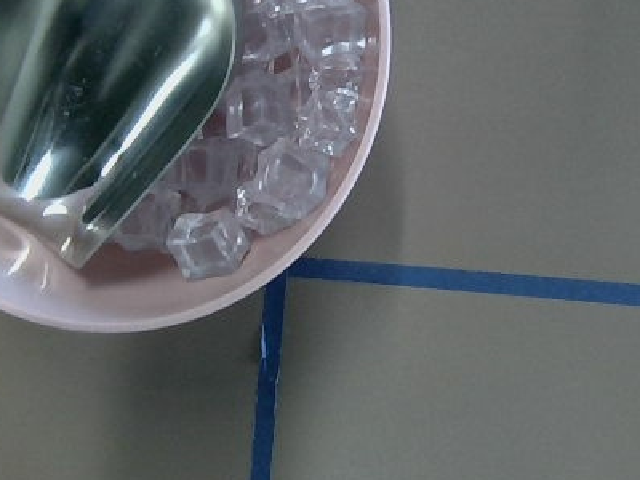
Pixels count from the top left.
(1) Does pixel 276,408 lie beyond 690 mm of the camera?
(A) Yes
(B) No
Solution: (B) No
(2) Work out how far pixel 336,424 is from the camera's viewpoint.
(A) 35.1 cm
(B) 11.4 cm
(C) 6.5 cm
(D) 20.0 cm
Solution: (A) 35.1 cm
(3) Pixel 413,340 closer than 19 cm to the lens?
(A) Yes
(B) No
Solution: (B) No
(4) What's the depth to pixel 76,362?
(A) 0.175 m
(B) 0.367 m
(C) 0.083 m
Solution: (B) 0.367 m
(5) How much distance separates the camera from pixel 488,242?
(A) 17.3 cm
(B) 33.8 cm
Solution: (B) 33.8 cm
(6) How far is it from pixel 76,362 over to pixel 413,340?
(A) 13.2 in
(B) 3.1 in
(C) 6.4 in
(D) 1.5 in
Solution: (C) 6.4 in
